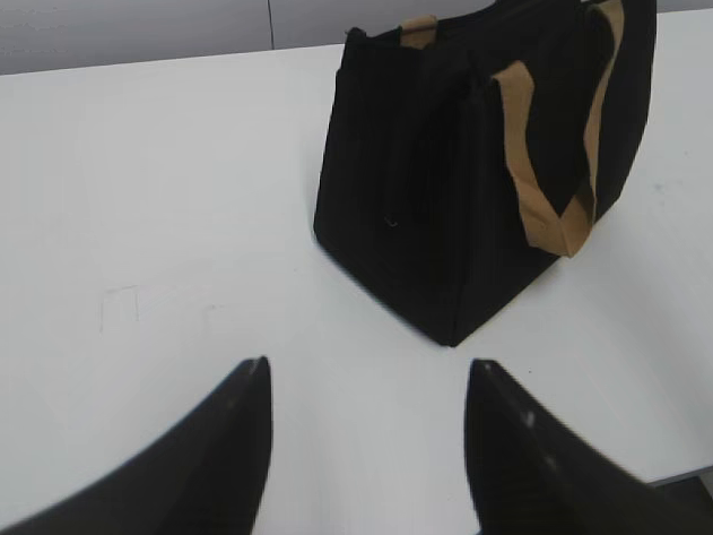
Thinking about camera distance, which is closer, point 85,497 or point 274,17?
point 85,497

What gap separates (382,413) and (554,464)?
30.4 cm

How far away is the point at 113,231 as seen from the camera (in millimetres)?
489

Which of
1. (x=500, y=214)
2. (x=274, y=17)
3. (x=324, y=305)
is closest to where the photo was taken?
(x=500, y=214)

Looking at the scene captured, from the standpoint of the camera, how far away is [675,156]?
0.527 metres

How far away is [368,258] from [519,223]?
11.7 centimetres

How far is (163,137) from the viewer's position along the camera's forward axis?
1.879 feet

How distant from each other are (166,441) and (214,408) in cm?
1.1

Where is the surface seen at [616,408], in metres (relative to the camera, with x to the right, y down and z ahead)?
(0.171, 0.093, 0.370)

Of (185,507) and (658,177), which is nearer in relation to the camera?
(185,507)

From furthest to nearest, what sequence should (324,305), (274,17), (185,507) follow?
(274,17)
(324,305)
(185,507)

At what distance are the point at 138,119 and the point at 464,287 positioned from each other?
0.421m

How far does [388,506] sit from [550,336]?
16.9cm

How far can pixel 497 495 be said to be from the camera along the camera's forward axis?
0.318 ft

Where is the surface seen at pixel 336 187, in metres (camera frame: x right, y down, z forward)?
(-0.015, -0.058, 0.400)

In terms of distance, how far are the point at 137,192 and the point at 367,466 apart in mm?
333

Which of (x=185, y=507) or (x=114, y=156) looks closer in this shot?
(x=185, y=507)

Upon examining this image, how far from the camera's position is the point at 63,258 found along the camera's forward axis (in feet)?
1.543

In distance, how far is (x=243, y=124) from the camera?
1.915ft

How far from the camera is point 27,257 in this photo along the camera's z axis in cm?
47.2

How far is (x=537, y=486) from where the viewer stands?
0.253 feet

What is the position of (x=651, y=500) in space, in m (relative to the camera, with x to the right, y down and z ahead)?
(0.037, 0.029, 0.070)

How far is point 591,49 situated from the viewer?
12.13 inches
